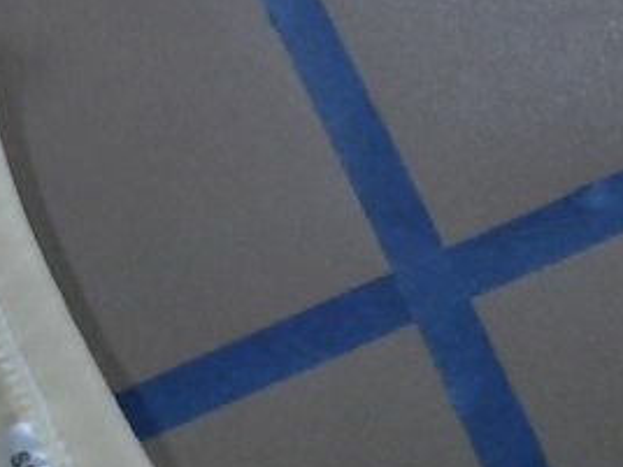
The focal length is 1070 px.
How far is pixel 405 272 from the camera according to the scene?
7.39 inches

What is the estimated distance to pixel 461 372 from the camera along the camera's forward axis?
18.0 centimetres

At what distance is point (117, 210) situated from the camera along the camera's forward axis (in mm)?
201

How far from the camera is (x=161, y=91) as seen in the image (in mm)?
207

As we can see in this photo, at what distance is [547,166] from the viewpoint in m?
0.19

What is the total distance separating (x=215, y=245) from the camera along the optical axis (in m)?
0.20

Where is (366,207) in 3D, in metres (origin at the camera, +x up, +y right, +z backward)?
(0.004, 0.010, -0.193)

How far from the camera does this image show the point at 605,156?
189 millimetres

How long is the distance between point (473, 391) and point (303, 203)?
0.150 feet

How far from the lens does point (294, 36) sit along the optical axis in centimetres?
20.7

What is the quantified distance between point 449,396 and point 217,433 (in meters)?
0.04

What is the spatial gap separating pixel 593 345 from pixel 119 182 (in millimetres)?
91

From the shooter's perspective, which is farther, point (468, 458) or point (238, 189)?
point (238, 189)

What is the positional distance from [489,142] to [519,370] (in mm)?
41

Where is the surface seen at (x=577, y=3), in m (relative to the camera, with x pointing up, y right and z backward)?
(0.041, 0.047, -0.199)

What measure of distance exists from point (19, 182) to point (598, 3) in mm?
112

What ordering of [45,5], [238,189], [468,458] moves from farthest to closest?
[45,5] > [238,189] > [468,458]

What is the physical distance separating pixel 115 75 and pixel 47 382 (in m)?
0.06

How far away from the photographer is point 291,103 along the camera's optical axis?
20.2 cm

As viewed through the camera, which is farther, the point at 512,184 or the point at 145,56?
the point at 145,56

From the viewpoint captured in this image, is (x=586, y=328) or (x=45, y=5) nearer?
(x=586, y=328)

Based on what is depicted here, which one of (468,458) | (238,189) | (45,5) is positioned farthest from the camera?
(45,5)

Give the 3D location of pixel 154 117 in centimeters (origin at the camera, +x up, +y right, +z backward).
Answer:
(2.2, -3.0, -20.6)
